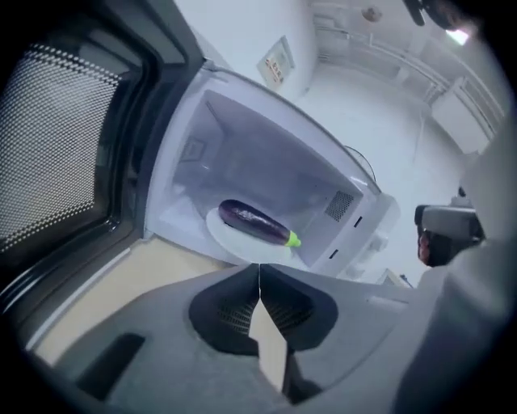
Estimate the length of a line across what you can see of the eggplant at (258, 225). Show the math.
True span ≈ 4.1 cm
Endpoints: (253, 236), (264, 214)
Span in pixels = √((264 - 253)² + (236 - 214)²) = 25 px
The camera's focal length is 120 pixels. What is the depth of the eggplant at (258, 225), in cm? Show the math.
Depth = focal length × true span / span in pixels = 120 × 4.1 / 25 = 19.7 cm
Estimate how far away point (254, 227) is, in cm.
18.7
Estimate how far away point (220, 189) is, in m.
0.37
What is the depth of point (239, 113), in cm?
13.8
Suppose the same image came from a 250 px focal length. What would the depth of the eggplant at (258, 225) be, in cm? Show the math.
Depth = focal length × true span / span in pixels = 250 × 4.1 / 25 = 41.0 cm
